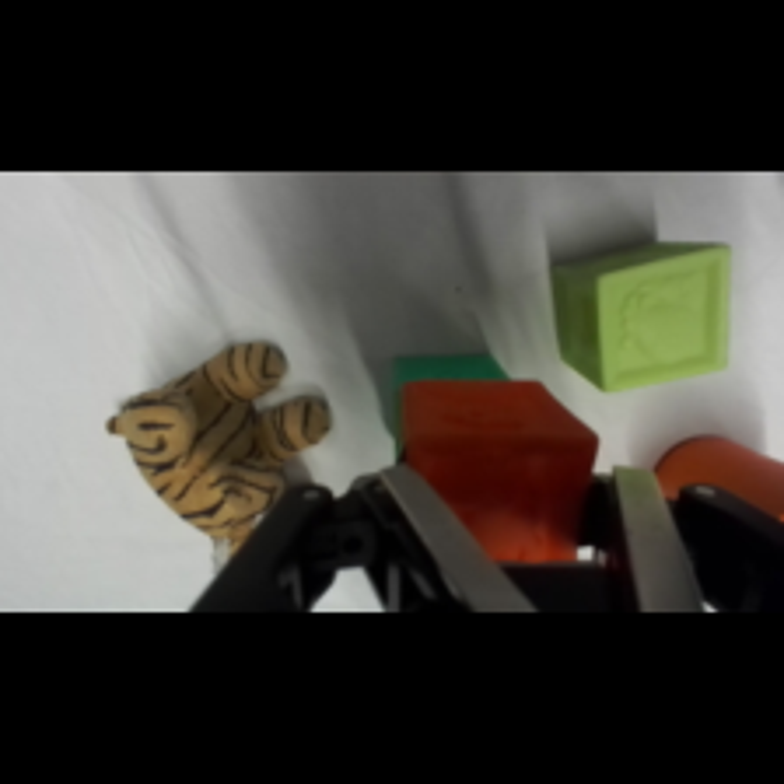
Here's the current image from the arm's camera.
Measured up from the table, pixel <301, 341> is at 0.0cm.
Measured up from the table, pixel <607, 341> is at 4.9cm.
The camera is 23.1cm above the table.
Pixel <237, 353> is 1.9cm above the table.
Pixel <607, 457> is 0.0cm above the table.
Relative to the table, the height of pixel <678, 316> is 4.8cm.
